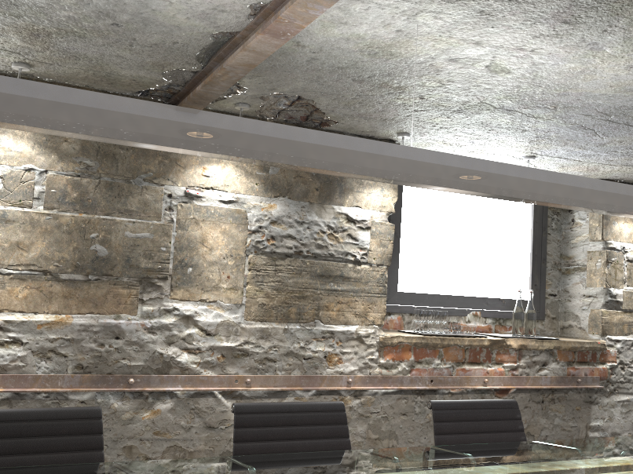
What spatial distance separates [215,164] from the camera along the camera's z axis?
3.47 metres

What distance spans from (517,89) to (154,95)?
172 centimetres

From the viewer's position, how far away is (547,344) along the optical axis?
426cm

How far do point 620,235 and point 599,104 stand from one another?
1932 mm

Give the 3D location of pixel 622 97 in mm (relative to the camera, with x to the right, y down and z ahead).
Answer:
(1265, -576, 2821)

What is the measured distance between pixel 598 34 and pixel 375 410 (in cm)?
231

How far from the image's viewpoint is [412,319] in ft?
14.2

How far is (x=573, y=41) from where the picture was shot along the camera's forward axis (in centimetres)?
227

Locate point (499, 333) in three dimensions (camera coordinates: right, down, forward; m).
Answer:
(1.19, 0.63, 4.50)

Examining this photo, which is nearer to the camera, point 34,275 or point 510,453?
point 510,453

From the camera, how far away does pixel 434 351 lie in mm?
3938

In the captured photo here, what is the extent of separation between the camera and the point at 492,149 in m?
3.94

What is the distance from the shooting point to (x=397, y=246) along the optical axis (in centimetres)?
430

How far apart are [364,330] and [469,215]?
1.29m

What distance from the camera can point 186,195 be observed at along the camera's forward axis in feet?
11.1

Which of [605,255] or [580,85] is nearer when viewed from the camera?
[580,85]

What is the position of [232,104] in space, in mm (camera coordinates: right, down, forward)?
(-402, -638, 3364)

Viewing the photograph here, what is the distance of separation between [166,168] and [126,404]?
112cm

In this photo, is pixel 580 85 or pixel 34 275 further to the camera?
pixel 34 275

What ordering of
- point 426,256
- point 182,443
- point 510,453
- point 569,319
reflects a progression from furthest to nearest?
point 569,319 > point 426,256 > point 182,443 > point 510,453

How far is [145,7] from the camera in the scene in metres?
2.25

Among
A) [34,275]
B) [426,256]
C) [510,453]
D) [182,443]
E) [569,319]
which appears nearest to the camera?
[510,453]

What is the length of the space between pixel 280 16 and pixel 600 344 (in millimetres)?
3385
